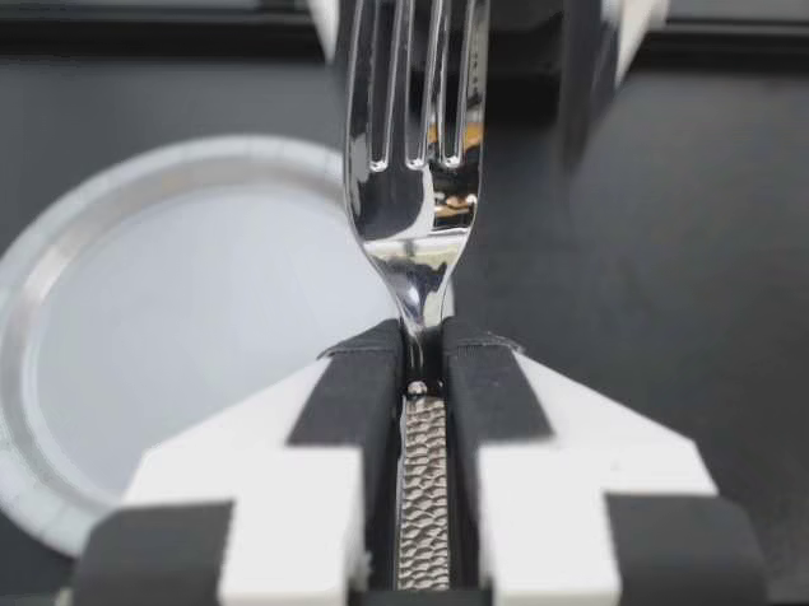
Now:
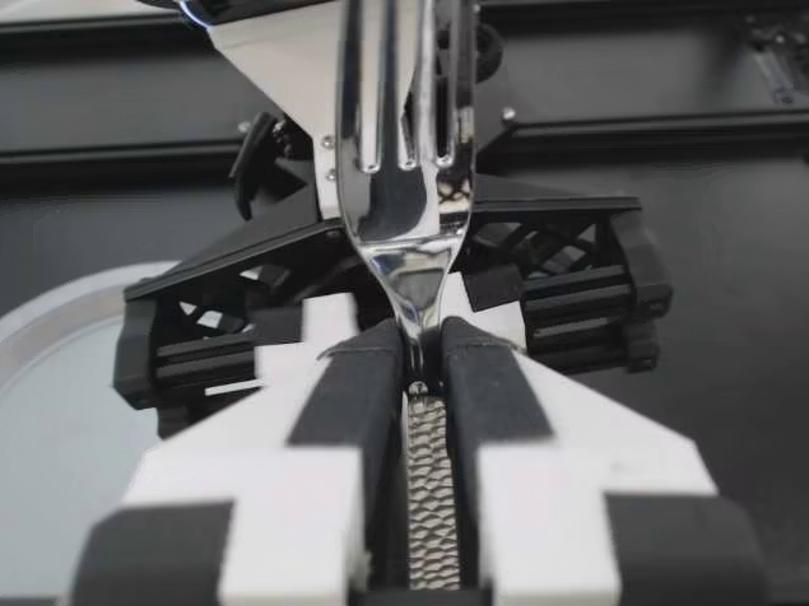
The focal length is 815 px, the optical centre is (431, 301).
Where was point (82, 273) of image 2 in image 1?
[173, 142]
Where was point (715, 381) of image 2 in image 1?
out of view
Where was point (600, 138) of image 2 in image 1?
[738, 42]
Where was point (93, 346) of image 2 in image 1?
[180, 219]
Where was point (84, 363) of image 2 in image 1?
[170, 235]
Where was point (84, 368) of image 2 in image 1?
[170, 240]
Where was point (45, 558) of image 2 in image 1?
[121, 426]
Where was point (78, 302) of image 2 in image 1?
[168, 171]
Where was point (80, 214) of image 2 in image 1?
[175, 81]
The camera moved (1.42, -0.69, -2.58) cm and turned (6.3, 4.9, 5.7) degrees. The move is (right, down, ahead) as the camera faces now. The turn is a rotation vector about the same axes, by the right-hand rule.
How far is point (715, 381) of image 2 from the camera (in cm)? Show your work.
Match in image 1: out of view, so can't triangulate
Estimated depth ≈ 44.6 cm
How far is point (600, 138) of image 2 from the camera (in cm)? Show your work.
Match in image 1: (738, 42)
Lens distortion: small
With the camera's turn undone = (738, 42) rotated by (-6.3, -4.9, -5.7) degrees = (632, 119)
Disparity in x = 632 − 600 = 32 px
Pixels from centre = 632 − 431 = 201 px
Depth = (focal length × move right − pixels from centre × move ahead) ÷ disparity = (815 × 1.42 − 201 × (-2.58)) ÷ 32 = (1157.3 − (-518.58)) ÷ 32 = 1675.88 ÷ 32 = 52.4 cm
